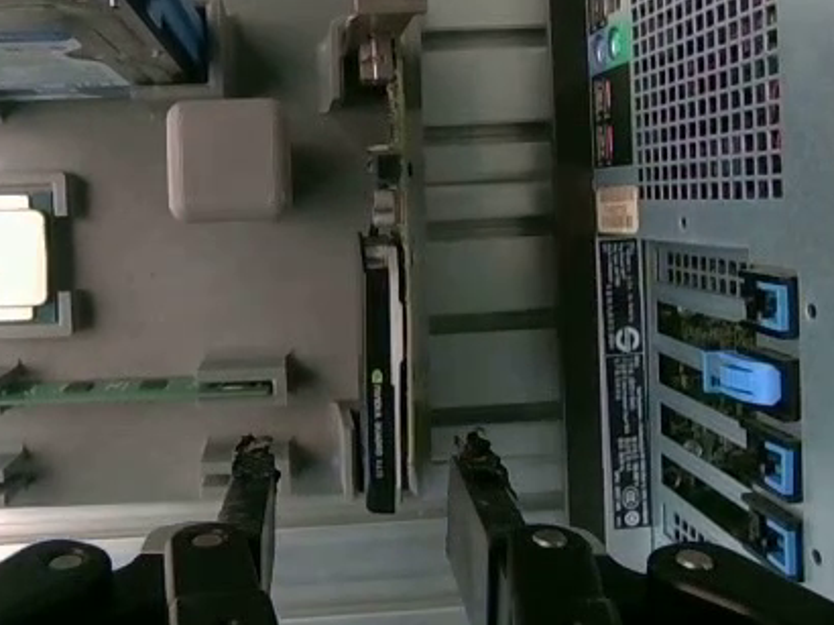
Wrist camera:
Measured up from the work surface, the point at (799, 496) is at 14.5 cm.
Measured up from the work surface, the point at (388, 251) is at 7.7 cm.
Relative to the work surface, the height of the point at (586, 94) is 1.6 cm.
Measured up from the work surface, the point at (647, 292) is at 1.5 cm.
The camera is 33.6 cm above the work surface.
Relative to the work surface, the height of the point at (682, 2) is 9.3 cm.
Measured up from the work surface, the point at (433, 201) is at 0.0 cm.
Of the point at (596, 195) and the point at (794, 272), the point at (794, 272) is higher.
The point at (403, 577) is 0.0 cm above the work surface.
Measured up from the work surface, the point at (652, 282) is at 2.1 cm.
